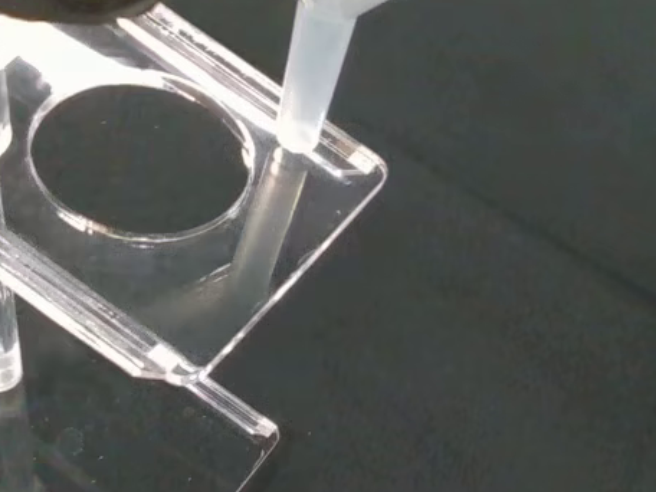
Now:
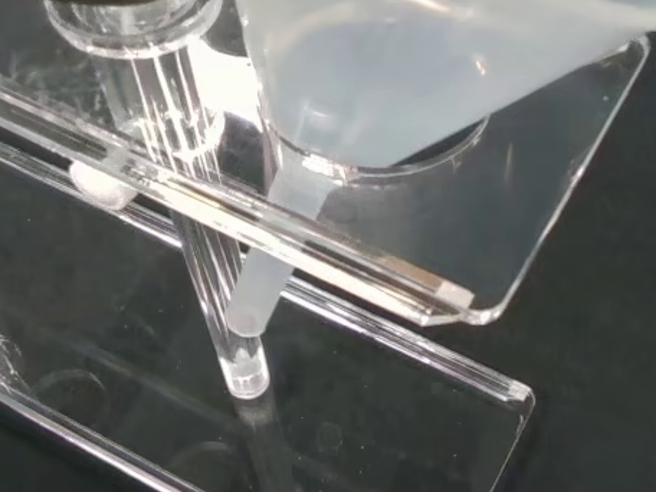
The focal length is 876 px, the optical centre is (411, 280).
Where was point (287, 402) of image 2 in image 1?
[36, 400]
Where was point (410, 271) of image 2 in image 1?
[132, 328]
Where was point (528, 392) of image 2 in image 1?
[274, 429]
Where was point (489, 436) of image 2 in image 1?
[228, 464]
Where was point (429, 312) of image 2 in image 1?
[141, 367]
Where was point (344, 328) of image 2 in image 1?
hidden
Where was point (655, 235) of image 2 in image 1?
[421, 305]
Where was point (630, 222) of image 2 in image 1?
[403, 289]
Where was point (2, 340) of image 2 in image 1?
out of view
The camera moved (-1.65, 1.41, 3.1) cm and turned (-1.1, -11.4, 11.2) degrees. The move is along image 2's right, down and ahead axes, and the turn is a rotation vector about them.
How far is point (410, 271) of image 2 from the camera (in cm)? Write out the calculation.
Same point in image 1: (132, 328)
Lens distortion: small
Without the rotation = (132, 328) rotated by (1.1, 11.4, -11.2) degrees = (326, 344)
Disparity in x = 326 - 410 = -84 px
Pixels from centre = 326 - 411 = -85 px
Depth = (focal length * move right - pixels from centre * move ahead) / disparity = (876 * (-1.65) - (-85) * 3.1) / (-84) = (-1445.4 - (-263.5)) / (-84) = -1181.9 / (-84) = 14.1 cm
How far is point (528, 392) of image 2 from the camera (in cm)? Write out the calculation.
Same point in image 1: (274, 429)
Lens distortion: small
Without the rotation = (274, 429) rotated by (1.1, 11.4, -11.2) degrees = (478, 417)
Disparity in x = 478 - 528 = -50 px
Pixels from centre = 478 - 411 = 67 px
Depth = (focal length * move right - pixels from centre * move ahead) / disparity = (876 * (-1.65) - 67 * 3.1) / (-50) = (-1445.4 - 207.7) / (-50) = -1653.1 / (-50) = 33.1 cm
